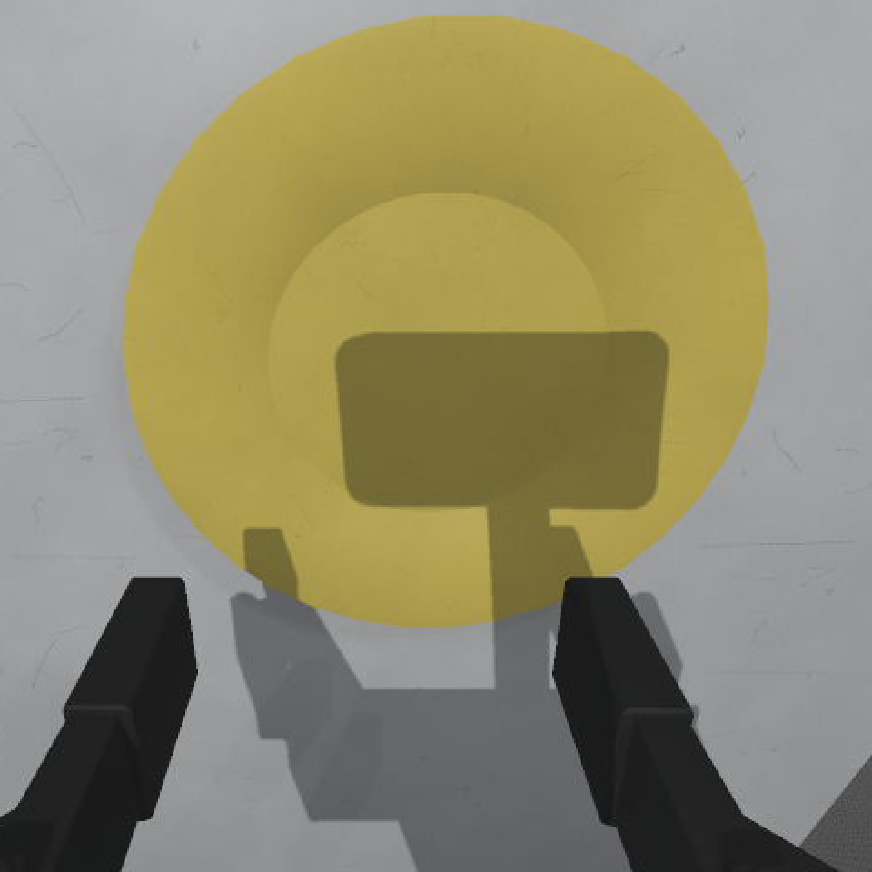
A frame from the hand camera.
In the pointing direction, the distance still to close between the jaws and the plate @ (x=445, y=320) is 7.1 centimetres.
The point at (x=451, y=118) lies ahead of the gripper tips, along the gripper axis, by 6.3 centimetres.
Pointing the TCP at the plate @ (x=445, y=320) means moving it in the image up.
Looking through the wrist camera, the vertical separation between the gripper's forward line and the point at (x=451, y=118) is 8.7 centimetres up.
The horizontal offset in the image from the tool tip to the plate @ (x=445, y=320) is 1.8 centimetres right.
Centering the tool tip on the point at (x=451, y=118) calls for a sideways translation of 1.6 centimetres right.
